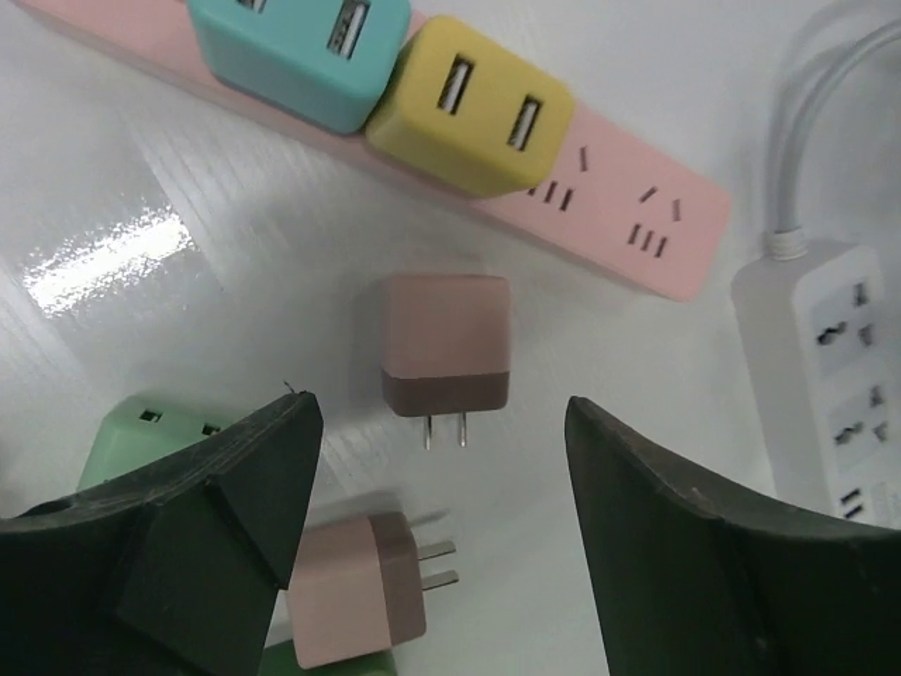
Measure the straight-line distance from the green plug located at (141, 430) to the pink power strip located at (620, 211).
approx 164 mm
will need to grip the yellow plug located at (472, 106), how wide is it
The yellow plug located at (472, 106): about 40 mm.
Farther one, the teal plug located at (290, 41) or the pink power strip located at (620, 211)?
The more distant is the pink power strip.
